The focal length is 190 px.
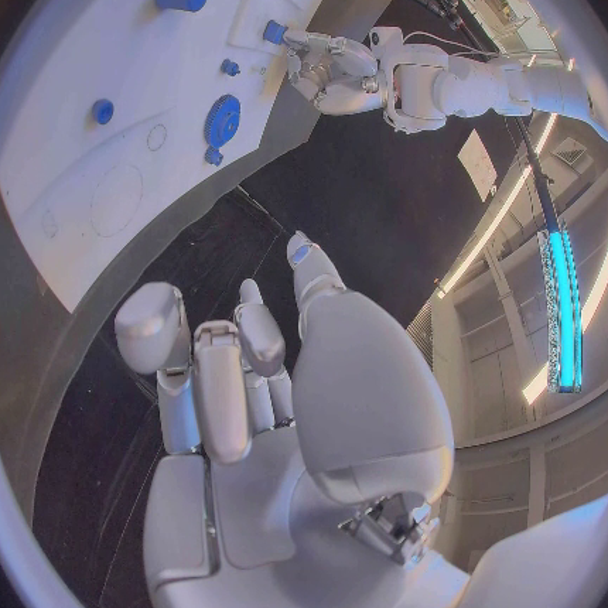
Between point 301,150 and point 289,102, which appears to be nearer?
point 289,102

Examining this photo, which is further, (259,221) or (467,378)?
(467,378)

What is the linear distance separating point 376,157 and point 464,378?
2.339 metres

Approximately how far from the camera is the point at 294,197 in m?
0.865

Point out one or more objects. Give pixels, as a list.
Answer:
- peg [275,33]

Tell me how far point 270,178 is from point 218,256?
38.6cm

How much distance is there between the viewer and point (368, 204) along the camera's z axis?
0.861 m

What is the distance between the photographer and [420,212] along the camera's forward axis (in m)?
0.855

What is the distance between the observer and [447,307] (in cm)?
210.3

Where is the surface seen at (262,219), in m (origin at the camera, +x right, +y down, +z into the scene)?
(-0.203, -0.329, 0.885)

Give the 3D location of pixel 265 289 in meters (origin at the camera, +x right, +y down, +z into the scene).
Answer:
(-0.169, -0.053, 0.821)

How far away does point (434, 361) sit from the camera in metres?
1.507

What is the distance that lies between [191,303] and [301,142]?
2.095 feet

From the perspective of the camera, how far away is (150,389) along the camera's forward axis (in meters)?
0.495

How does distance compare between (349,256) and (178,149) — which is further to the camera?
(349,256)

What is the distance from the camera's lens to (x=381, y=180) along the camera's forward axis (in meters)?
0.811

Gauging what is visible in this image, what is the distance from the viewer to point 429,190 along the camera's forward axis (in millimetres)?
805

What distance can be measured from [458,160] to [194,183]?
3.988 ft
